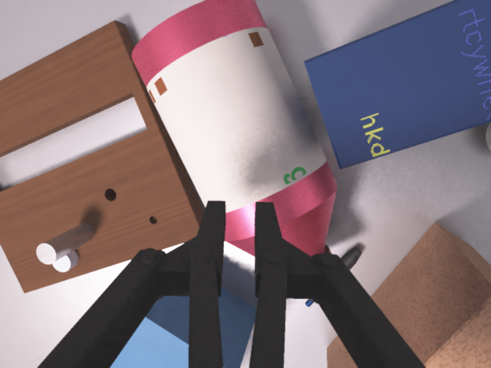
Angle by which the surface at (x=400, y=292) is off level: 90 deg
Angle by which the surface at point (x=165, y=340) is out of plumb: 90 deg
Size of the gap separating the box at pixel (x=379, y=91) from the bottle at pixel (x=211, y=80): 6 millimeters
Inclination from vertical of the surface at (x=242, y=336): 0 deg
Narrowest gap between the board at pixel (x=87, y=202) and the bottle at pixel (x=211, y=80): 17 millimeters
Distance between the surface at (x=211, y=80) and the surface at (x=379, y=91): 68 millimeters
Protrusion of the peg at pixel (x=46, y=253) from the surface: 35 millimeters
